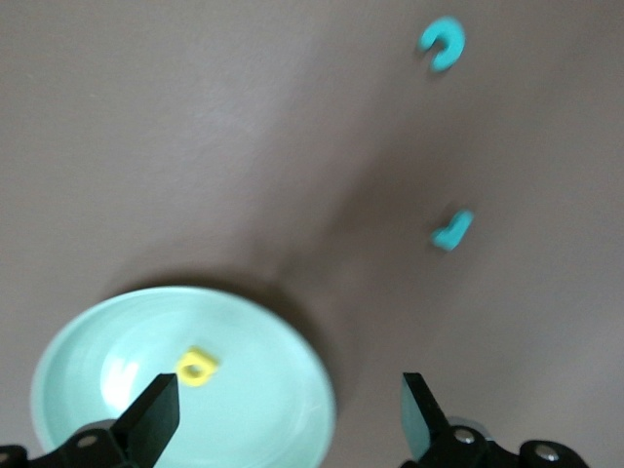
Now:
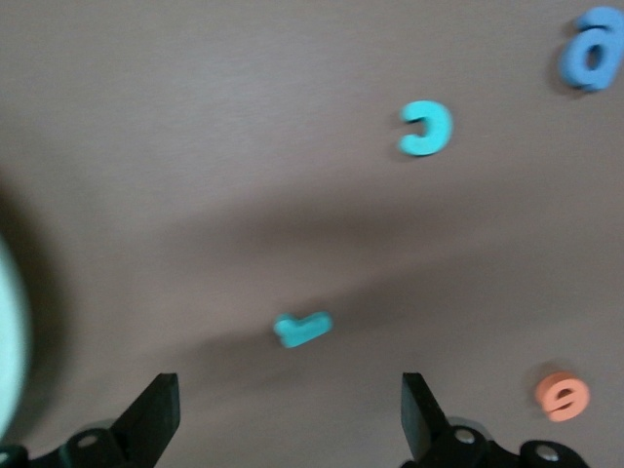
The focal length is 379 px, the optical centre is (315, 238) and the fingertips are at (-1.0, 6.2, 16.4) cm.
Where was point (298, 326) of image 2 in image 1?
[449, 231]
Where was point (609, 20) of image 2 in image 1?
out of view
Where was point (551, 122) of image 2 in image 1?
out of view
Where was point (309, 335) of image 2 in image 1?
[461, 232]
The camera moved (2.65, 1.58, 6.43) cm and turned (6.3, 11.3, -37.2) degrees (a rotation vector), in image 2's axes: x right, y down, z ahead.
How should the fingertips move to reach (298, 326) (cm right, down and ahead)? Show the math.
In image 1: (449, 231)
Lens distortion: small
Without the rotation = (449, 231) rotated by (-6.3, -11.3, 37.2) degrees = (341, 327)
Disparity in x = 341 - 298 = 43 px
Pixels from centre = 341 - 315 = 26 px
Depth = (focal length · move right - pixels from centre · move ahead) / disparity = (379 · 2.65 - 26 · 6.43) / 43 = (1004.35 - 167.18) / 43 = 837.17 / 43 = 19.5 cm
Right of the camera = (x - centre x) · depth / focal length = (298 - 315) · 19.5 / 379 = -0.9 cm
Down from the camera = (y - centre y) · depth / focal length = (326 - 238) · 19.5 / 379 = 4.5 cm
Offset = (right, down, depth) - fingertips = (-0.9, 4.5, 19.5) - (-1.0, 6.2, 16.4) = (0.1, -1.7, 3.1) cm
Between the fingers? no
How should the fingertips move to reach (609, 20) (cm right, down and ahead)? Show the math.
In image 1: out of view, so can't triangulate
Depth ≈ 17.2 cm
Right of the camera ≈ 13.5 cm
Down from the camera ≈ -9.9 cm
Offset = (right, down, depth) - fingertips = (13.5, -9.9, 17.2) - (-1.0, 6.2, 16.4) = (14.5, -16.1, 0.8) cm
Between the fingers? no
